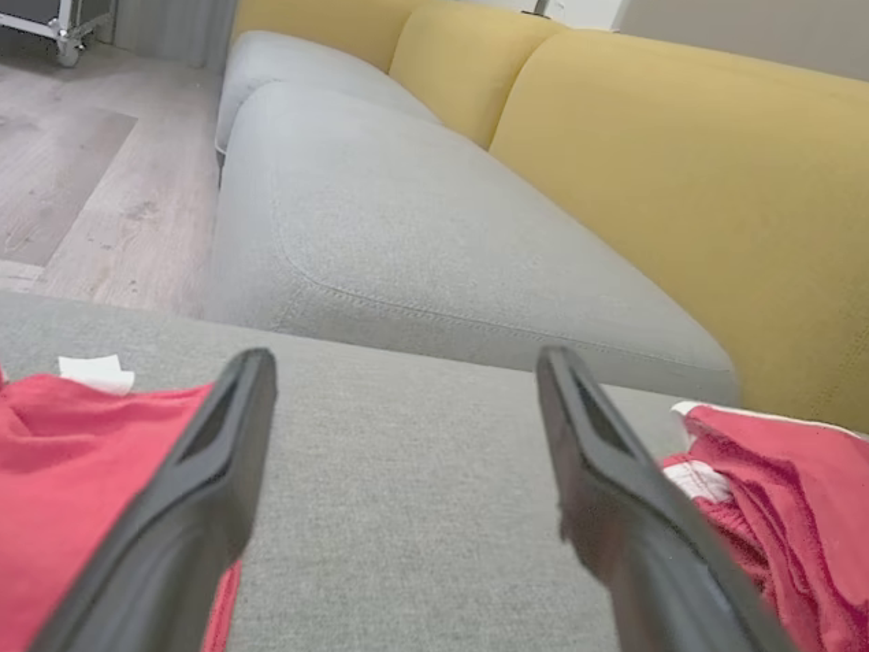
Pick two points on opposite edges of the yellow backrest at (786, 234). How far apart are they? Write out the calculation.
True span ≈ 41.1 cm
Endpoints: (743, 389), (831, 77)
Span in pixels = sqrt((831 - 743)^2 + (389 - 77)^2) = 324 px
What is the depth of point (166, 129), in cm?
207.9
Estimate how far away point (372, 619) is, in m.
0.215
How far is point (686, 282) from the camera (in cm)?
92.2
